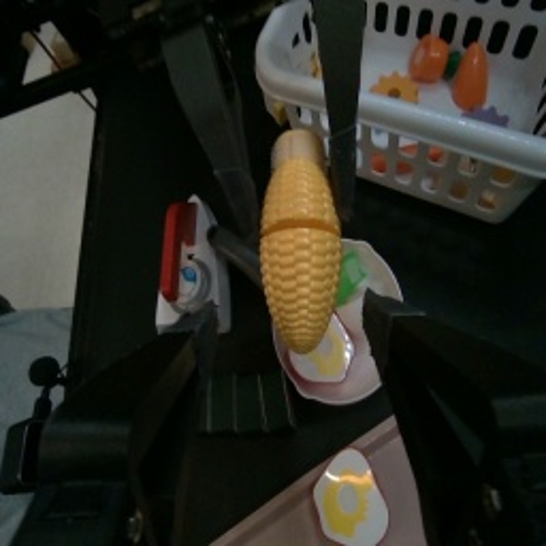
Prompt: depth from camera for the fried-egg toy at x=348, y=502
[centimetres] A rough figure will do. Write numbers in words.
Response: twenty-six centimetres

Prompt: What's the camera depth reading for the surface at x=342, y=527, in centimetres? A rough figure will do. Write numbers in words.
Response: twenty-five centimetres

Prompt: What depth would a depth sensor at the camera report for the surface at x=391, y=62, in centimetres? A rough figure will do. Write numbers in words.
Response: forty-two centimetres

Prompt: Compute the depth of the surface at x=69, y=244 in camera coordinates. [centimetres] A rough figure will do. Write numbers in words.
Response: one hundred forty centimetres

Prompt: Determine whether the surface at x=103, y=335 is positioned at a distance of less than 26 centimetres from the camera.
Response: no

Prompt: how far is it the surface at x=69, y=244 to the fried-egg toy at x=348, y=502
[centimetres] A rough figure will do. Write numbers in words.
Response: one hundred forty-eight centimetres

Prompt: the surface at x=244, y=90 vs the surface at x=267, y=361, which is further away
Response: the surface at x=244, y=90

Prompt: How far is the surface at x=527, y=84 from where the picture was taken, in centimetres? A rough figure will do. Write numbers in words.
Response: thirty-six centimetres

